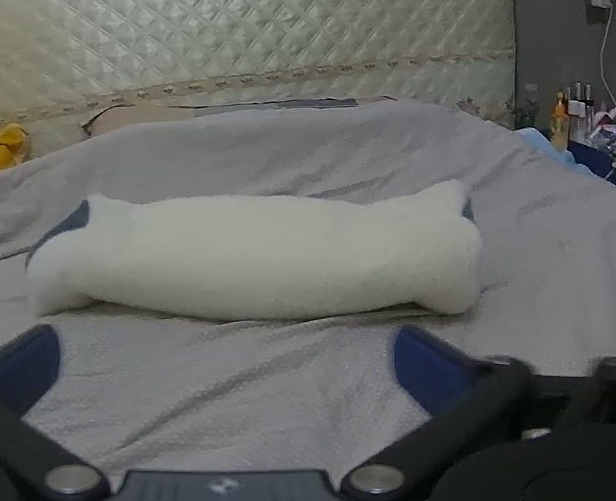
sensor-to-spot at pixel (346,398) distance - 42.4 centimeters
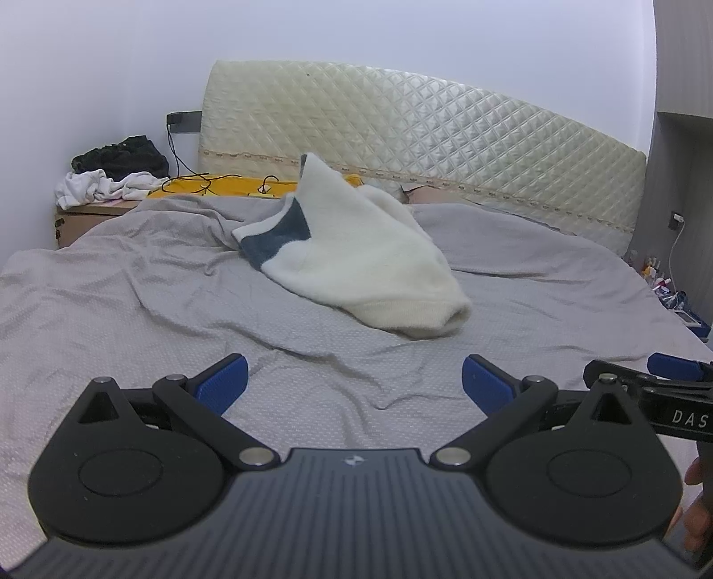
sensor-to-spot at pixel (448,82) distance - 105.8 centimeters
